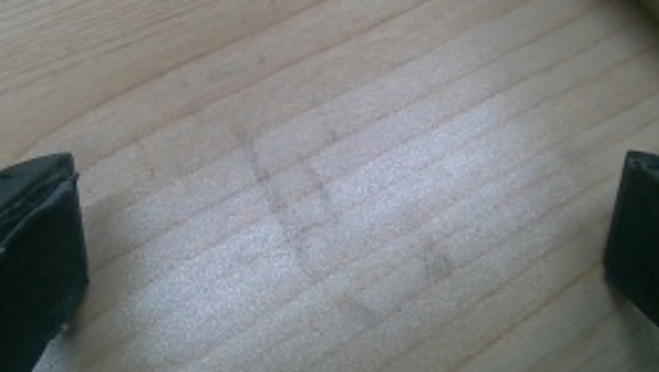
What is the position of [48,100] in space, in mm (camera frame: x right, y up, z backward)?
(-59, 18, -107)

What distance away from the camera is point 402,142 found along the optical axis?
0.355 ft

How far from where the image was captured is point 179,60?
111 mm

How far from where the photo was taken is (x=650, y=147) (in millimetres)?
111

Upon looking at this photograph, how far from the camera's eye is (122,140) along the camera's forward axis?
0.105m

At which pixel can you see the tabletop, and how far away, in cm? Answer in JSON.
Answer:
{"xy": [258, 31], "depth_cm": 11.5}

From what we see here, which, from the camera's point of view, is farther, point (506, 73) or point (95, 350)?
point (506, 73)

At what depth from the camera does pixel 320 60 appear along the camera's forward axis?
113 millimetres

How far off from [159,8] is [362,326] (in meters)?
0.080

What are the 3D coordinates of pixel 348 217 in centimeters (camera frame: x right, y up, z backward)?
(0.3, -0.6, -10.3)

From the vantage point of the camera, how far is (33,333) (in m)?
0.071

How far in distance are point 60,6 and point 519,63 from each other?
0.102m

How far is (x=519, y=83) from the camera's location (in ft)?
0.376

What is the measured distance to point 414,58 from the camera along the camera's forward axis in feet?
0.377

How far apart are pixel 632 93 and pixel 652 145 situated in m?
0.012

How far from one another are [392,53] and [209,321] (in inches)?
2.58

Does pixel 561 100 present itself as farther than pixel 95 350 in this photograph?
Yes
